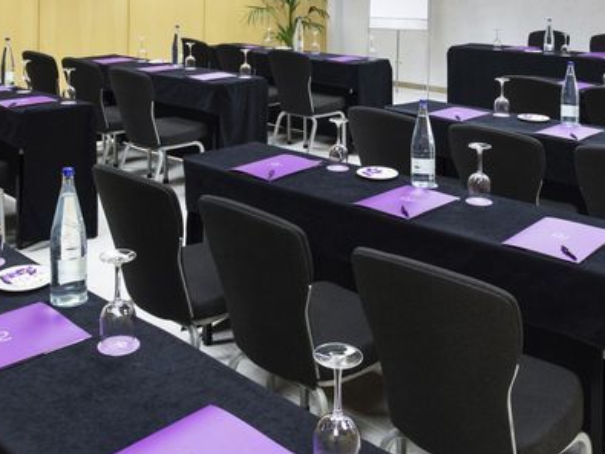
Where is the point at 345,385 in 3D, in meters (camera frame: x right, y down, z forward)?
(0.17, 0.62, 3.49)

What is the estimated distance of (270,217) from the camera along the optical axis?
235 centimetres

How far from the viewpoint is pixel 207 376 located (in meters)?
1.77

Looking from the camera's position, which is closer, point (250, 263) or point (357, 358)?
point (357, 358)

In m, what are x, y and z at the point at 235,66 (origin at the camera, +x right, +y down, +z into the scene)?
(-0.67, -1.58, 8.48)

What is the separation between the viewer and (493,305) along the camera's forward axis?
194 cm

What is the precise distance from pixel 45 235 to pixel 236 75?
7.45ft

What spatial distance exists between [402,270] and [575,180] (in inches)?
105

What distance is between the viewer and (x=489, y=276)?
2.72m

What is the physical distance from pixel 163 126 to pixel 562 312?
14.3 ft

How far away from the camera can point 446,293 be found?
199cm

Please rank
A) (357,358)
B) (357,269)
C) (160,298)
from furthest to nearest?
(160,298)
(357,269)
(357,358)

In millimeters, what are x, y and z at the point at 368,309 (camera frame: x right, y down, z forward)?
(163, 203, 2205)

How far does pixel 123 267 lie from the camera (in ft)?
10.8

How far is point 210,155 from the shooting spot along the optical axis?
377 cm

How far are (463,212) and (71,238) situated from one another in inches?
57.9

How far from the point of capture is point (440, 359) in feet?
6.90

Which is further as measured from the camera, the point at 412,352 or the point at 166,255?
the point at 166,255

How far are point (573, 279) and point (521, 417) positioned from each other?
0.45 metres

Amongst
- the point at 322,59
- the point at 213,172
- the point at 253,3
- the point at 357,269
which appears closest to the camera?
the point at 357,269

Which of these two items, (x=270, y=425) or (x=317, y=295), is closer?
(x=270, y=425)

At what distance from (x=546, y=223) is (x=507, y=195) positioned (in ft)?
3.67

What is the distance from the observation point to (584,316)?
2534 mm
